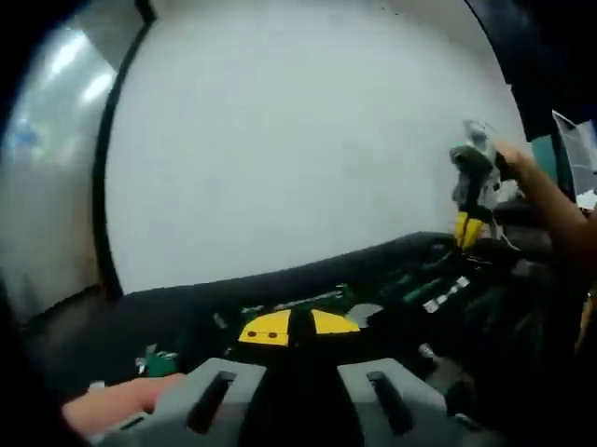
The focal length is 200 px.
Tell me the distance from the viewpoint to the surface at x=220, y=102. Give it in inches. 21.5
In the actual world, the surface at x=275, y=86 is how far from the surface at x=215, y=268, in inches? 25.8
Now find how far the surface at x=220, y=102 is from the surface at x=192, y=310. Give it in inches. 25.0
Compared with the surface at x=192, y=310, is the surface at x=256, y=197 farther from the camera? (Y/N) Y.
